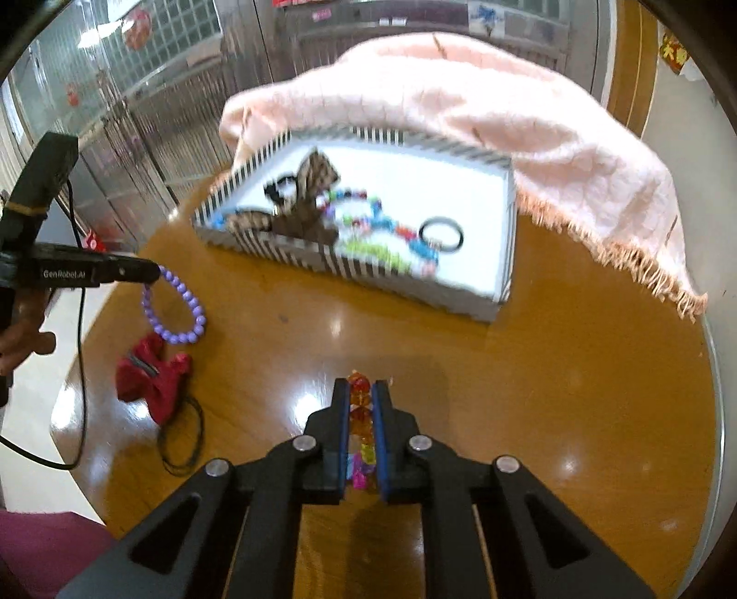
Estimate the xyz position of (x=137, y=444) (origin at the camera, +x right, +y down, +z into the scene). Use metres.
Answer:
(-0.200, 0.118, 0.178)

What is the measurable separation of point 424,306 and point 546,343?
111 millimetres

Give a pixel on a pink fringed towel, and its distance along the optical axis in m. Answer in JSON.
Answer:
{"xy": [507, 124], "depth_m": 0.255}

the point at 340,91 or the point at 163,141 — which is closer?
the point at 340,91

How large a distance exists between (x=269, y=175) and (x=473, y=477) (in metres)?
0.412

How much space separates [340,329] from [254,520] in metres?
0.179

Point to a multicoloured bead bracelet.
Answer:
[360, 415]

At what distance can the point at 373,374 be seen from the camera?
199mm

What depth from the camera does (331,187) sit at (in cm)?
32.0

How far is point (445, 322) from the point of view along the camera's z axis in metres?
0.216

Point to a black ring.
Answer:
(441, 233)

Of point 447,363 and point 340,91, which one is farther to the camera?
point 340,91

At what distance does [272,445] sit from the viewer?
0.177 meters

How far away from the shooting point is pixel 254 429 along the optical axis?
184 mm

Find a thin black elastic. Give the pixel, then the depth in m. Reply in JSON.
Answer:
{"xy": [182, 437], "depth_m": 0.182}

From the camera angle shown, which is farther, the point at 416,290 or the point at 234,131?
the point at 234,131

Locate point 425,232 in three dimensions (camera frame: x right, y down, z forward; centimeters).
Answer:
(6.8, -8.1, 26.4)

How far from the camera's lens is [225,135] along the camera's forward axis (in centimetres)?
41.2

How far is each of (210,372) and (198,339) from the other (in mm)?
38

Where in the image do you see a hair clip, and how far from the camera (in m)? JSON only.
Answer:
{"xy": [152, 373], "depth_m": 0.193}

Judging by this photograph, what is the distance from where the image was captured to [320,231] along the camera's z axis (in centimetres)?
25.6

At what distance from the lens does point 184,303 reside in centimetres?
25.6
